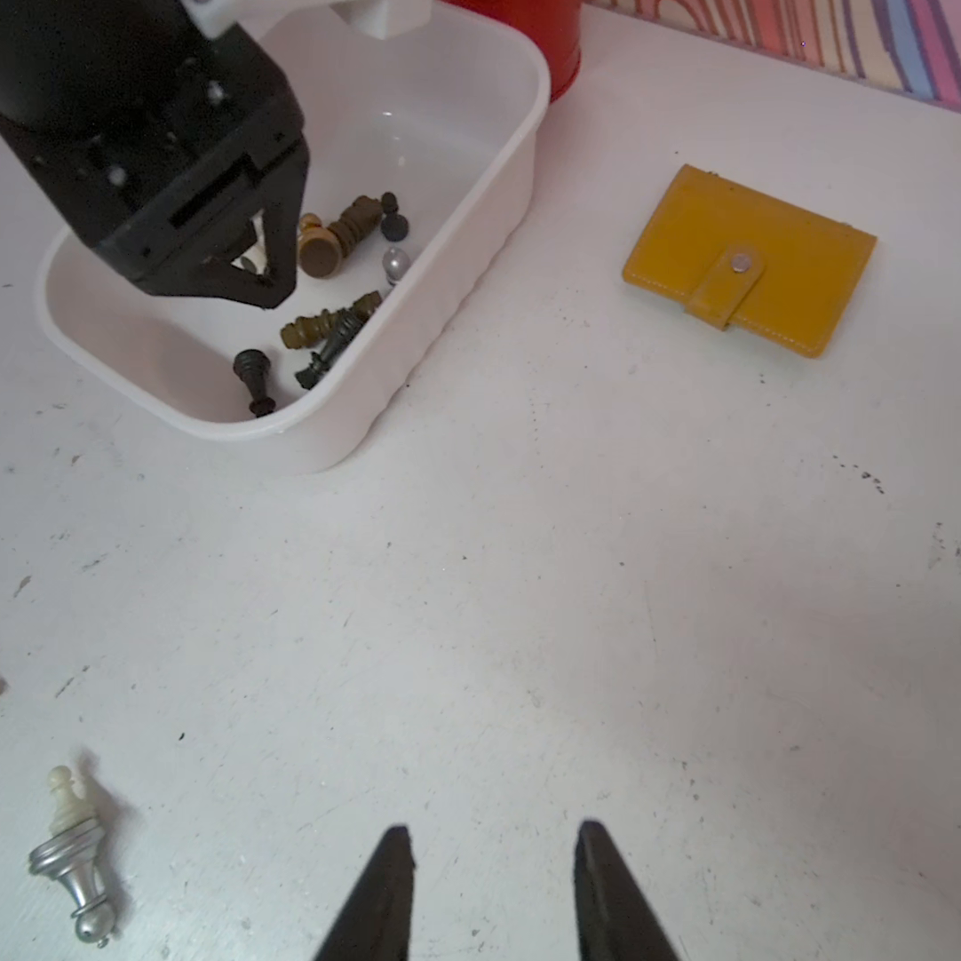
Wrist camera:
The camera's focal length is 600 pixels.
1. Suppose each object is pasted where the other one was. Is the white pawn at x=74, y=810 now to the right or left of the yellow wallet?
(a) left
(b) right
b
2. Seen from the camera, to align the gripper with the yellow wallet, should I move the yellow wallet right or left?
(a) left
(b) right
a
3. To shove the white pawn toward the middle of the image, which side of it do you press on, left or right?
(a) right
(b) left
b
